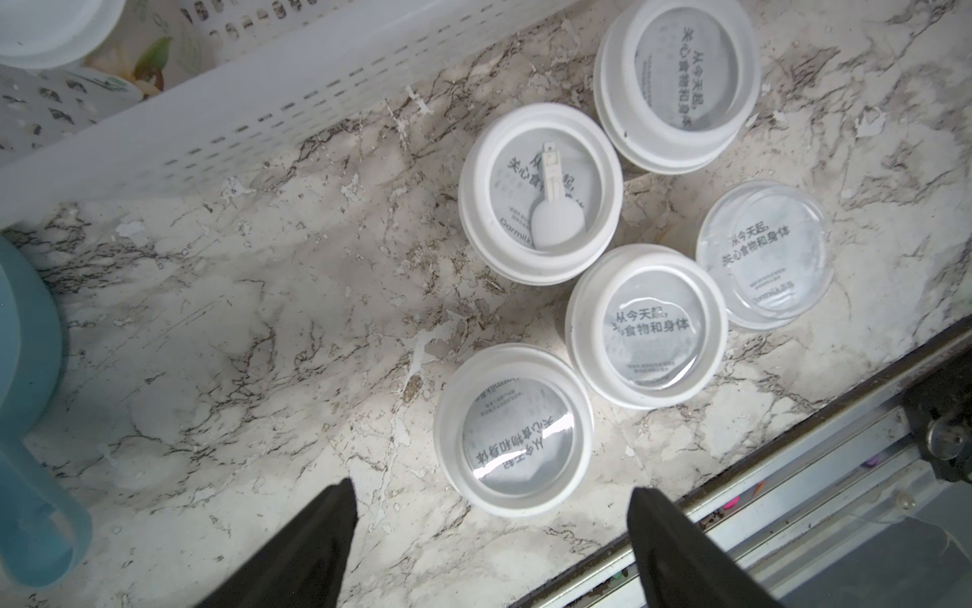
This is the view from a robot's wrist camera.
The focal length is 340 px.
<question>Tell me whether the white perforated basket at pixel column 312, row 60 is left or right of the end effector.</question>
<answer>left</answer>
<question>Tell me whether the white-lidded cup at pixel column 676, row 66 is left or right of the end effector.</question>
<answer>right</answer>
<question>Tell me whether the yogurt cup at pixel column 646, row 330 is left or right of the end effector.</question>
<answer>right</answer>
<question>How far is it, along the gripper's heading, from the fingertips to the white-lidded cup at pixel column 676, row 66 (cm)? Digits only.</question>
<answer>11.5</answer>
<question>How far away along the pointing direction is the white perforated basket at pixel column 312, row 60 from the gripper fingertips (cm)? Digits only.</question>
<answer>6.3</answer>
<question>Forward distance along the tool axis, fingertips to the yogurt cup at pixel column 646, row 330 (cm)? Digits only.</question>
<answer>6.7</answer>
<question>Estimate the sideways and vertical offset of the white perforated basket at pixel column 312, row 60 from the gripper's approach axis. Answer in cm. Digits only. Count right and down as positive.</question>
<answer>[-5.5, -10.5]</answer>
